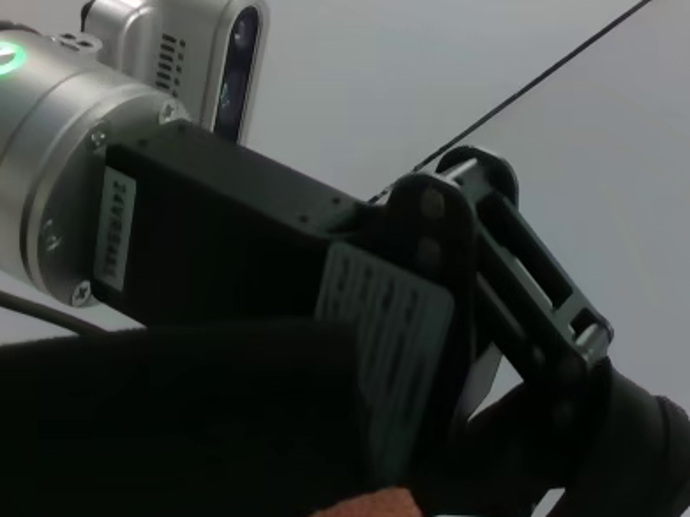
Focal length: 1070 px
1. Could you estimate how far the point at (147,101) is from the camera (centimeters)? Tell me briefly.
Around 24.5 centimeters.
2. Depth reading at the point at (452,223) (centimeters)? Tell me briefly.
Somewhere near 19.5 centimeters.
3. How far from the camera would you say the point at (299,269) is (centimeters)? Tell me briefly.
Maybe 21.7 centimeters.
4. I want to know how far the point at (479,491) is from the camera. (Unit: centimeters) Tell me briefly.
21.4 centimeters or so.
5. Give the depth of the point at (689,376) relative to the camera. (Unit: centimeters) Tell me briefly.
Roughly 67.8 centimeters from the viewpoint.
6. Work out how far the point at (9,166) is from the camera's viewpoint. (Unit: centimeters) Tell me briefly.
About 23.2 centimeters.
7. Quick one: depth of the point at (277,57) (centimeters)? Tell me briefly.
It's 85.5 centimeters away.
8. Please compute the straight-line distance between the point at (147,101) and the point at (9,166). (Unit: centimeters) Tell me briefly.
That's roughly 3.4 centimeters.
